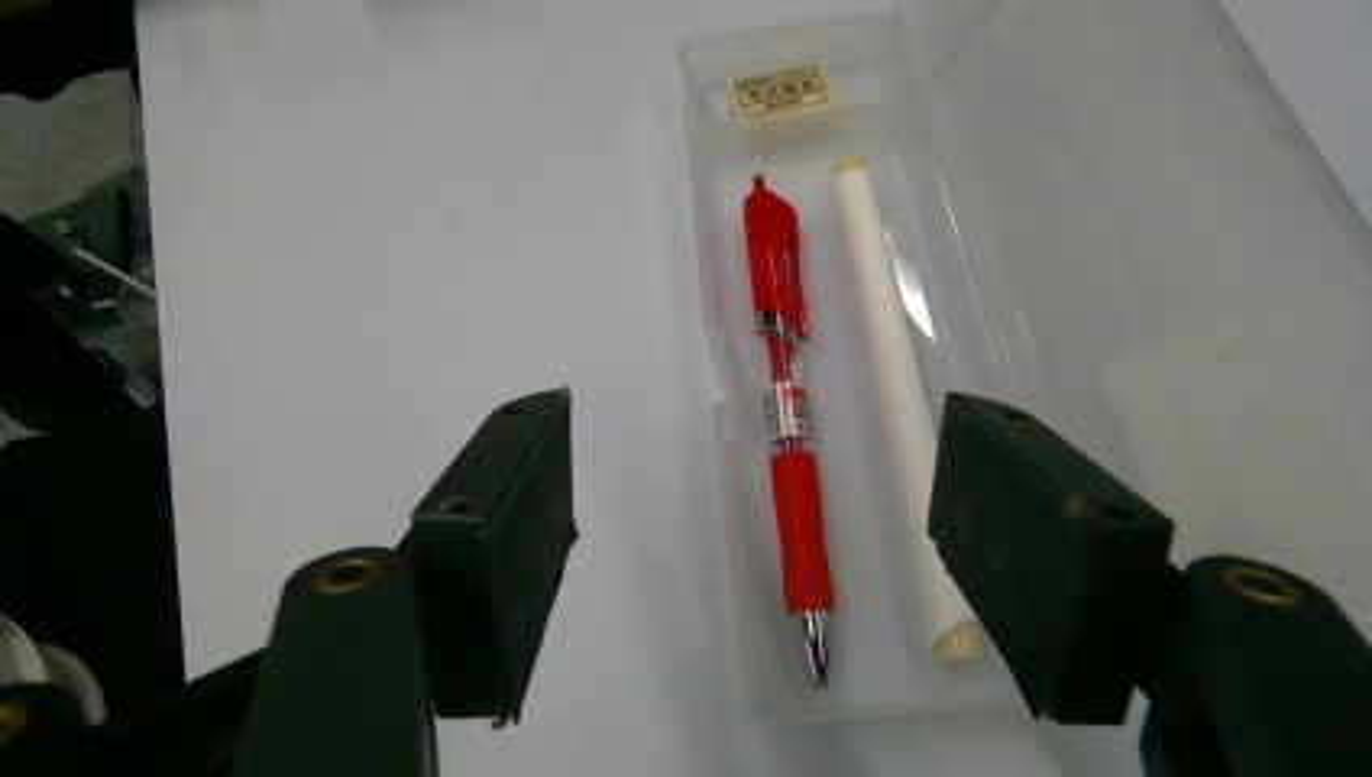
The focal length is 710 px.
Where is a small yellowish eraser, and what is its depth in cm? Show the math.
Position in the image: (781, 92)
Opposite edges: (737, 102), (826, 84)
Apparent size = √((826 - 737)² + (102 - 84)²) = 91 px
Real size ≈ 3.0 cm
Distance = focal length × real size / apparent size = 710 × 3.0 / 91 = 23.4 cm
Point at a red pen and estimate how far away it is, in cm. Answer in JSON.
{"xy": [787, 438], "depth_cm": 17.8}
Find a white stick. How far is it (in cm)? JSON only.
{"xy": [891, 373], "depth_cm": 18.5}
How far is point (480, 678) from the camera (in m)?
0.073
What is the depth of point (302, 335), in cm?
22.6
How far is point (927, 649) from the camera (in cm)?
16.3
